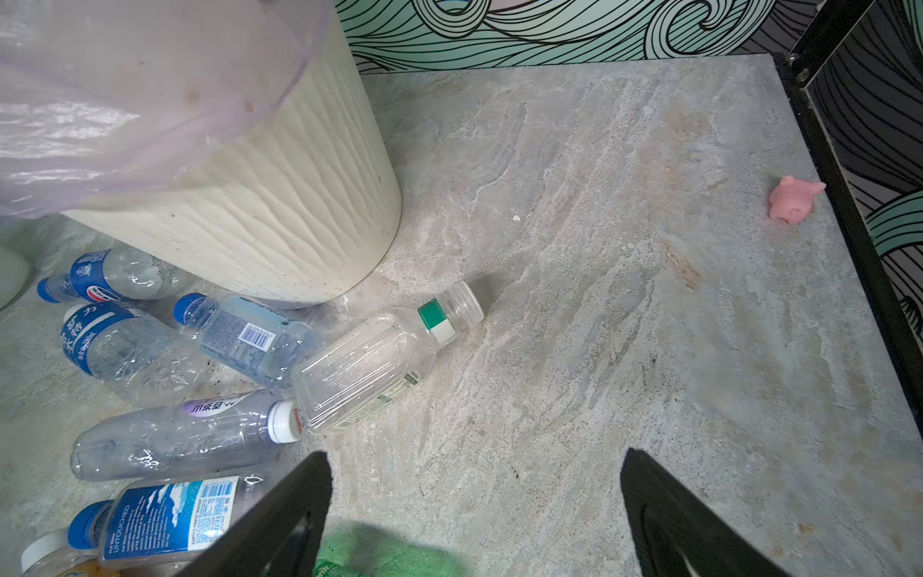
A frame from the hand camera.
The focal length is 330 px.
What is the separation between the fingertips and the blue-capped bottle located at (x=242, y=333)?
Options: 397 millimeters | 278 millimeters

278 millimeters

